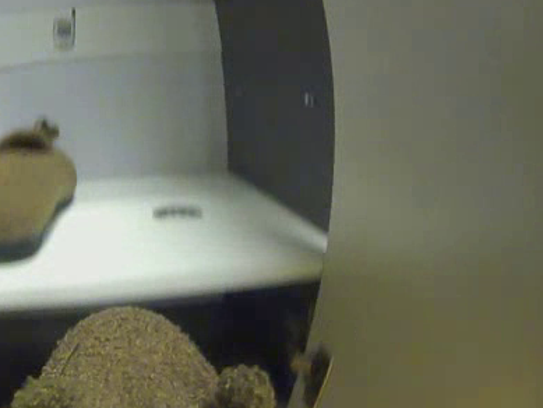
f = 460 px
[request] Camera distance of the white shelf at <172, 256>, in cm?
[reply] 32.8
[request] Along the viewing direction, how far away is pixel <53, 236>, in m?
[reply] 0.342
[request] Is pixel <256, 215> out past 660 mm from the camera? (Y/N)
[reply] N
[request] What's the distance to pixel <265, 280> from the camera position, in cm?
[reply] 32.9
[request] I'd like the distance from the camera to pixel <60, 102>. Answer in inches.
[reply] 18.3
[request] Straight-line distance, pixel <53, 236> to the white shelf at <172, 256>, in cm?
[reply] 10.6
